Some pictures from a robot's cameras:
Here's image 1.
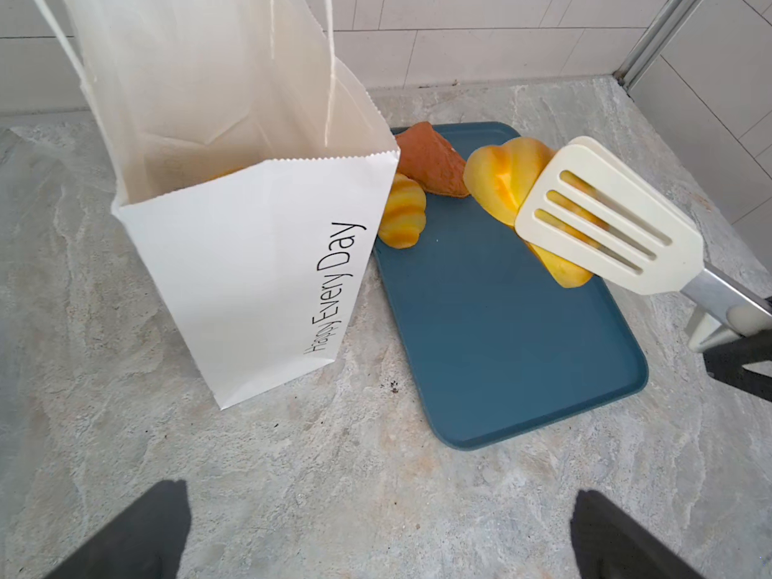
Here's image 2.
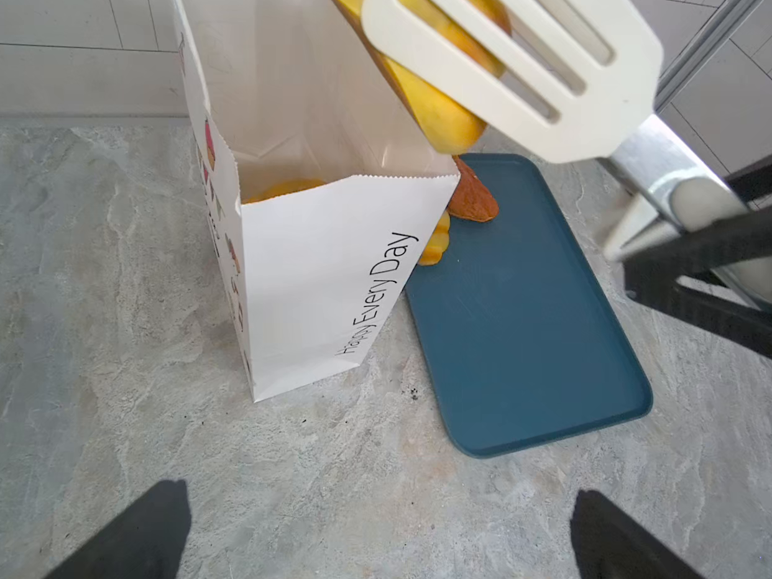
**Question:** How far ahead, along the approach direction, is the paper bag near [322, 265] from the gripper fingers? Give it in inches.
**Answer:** 6.0 in in the pointing direction.

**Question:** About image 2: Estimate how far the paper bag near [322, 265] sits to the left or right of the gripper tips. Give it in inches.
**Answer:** Best guess: 1.3 in left.

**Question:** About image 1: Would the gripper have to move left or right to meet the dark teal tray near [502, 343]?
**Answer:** Pretty sure it's right.

